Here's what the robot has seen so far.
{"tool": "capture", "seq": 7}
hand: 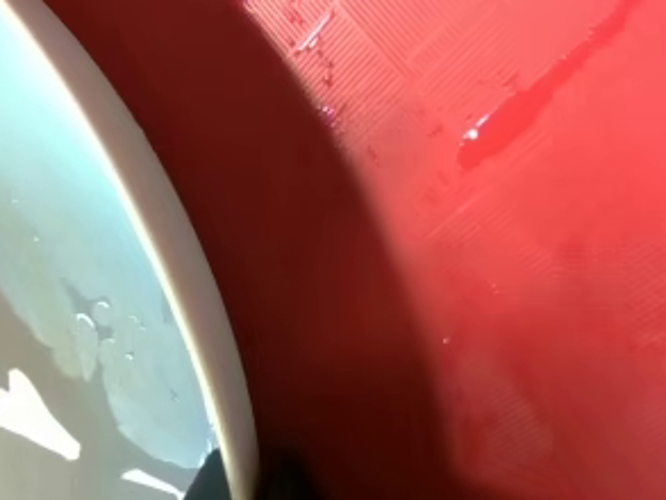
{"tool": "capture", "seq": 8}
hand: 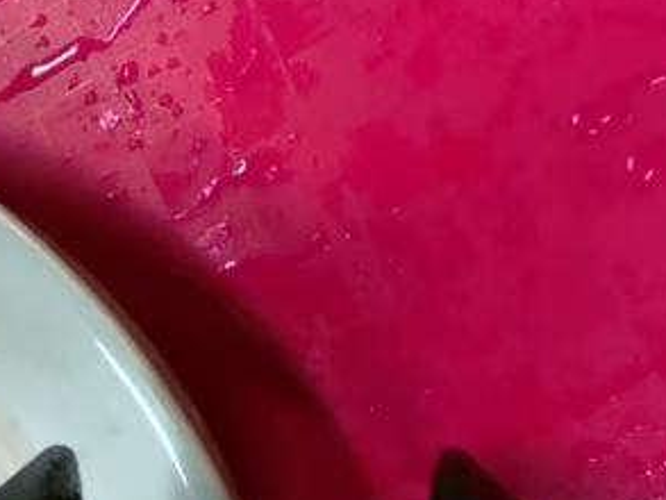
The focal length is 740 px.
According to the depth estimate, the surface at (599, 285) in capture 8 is 97 millimeters from the camera.
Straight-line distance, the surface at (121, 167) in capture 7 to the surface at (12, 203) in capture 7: 27 millimeters.
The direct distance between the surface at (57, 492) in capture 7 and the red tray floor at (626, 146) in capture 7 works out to 95 millimeters.
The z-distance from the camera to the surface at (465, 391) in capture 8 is 103 millimeters.
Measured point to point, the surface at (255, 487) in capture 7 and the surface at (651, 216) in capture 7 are 51 millimeters apart.
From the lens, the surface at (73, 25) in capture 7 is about 94 millimeters away.
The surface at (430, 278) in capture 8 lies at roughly 102 millimeters from the camera.
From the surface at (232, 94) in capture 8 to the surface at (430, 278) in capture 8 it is 37 millimeters.
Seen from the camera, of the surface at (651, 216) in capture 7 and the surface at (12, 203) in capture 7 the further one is the surface at (12, 203) in capture 7.
